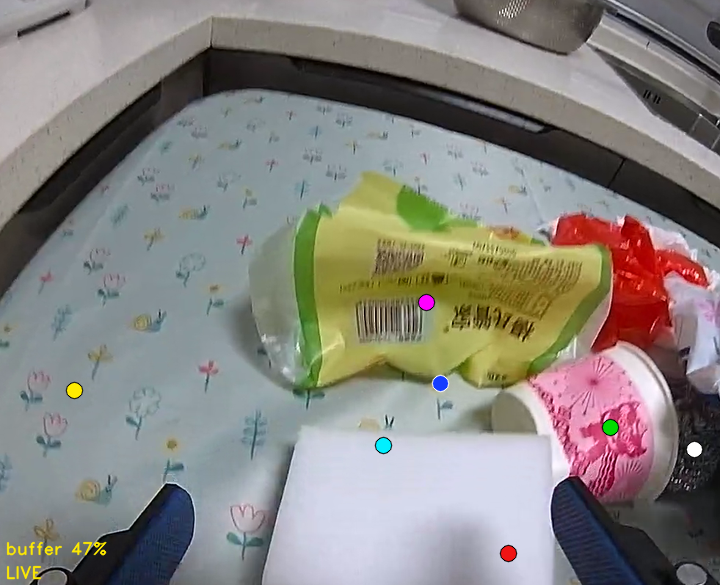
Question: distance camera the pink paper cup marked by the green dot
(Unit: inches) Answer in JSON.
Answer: {"result_in": 6.9}

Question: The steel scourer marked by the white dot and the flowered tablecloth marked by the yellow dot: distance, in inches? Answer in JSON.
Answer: {"result_in": 13.1}

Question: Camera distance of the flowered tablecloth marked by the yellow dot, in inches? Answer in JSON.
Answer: {"result_in": 7.7}

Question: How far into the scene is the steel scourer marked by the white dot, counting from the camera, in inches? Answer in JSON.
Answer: {"result_in": 7.3}

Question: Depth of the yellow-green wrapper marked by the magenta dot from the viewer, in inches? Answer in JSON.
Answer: {"result_in": 8.3}

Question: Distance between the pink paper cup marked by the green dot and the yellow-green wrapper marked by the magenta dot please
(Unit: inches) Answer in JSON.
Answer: {"result_in": 4.1}

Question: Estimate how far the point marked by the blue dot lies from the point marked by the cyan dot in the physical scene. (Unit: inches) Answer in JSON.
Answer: {"result_in": 3.2}

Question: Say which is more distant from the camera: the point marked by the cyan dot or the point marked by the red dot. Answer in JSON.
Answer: {"result": "point marked by the cyan dot"}

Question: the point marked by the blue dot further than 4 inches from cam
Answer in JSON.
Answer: {"result": true}

